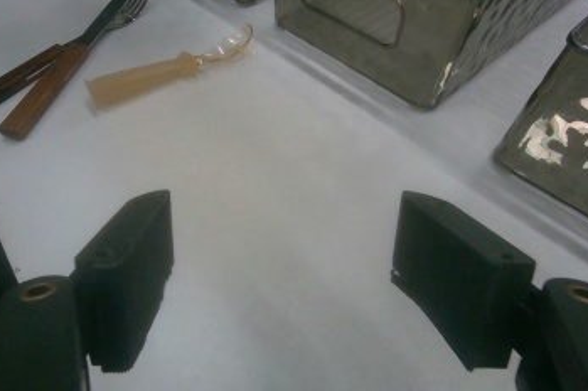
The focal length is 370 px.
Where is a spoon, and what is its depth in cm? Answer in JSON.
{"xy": [115, 86], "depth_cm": 25.6}
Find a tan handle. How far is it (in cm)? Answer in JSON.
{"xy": [19, 123], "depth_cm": 24.6}
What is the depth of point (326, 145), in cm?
22.6
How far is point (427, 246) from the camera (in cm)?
8.5
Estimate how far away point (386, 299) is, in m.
0.17
